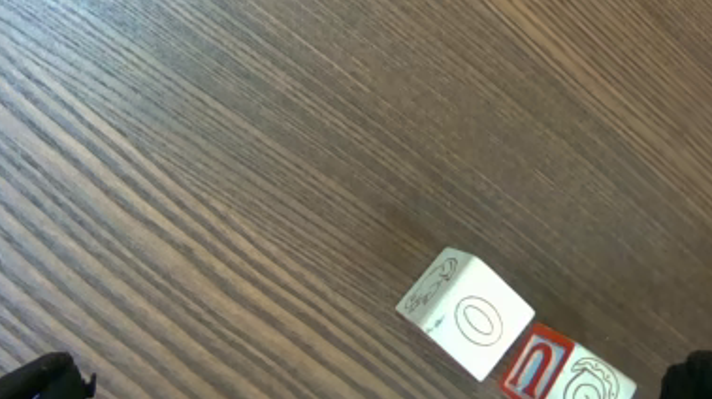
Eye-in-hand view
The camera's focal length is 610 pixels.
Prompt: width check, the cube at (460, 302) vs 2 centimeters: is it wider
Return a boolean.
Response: True

